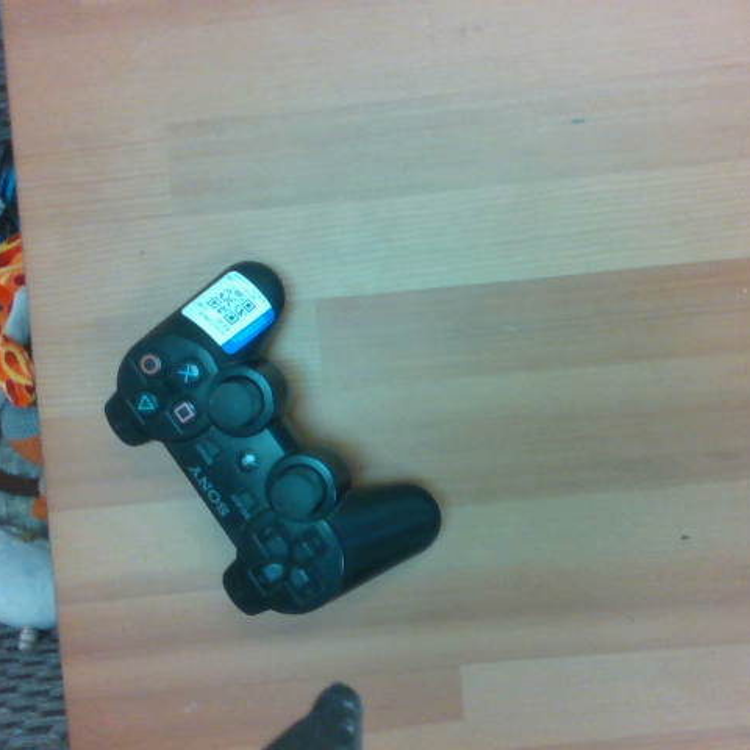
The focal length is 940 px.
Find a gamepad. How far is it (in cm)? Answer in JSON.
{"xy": [200, 391], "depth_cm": 39.8}
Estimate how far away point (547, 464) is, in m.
0.438
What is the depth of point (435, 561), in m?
0.440
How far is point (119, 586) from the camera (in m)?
0.444
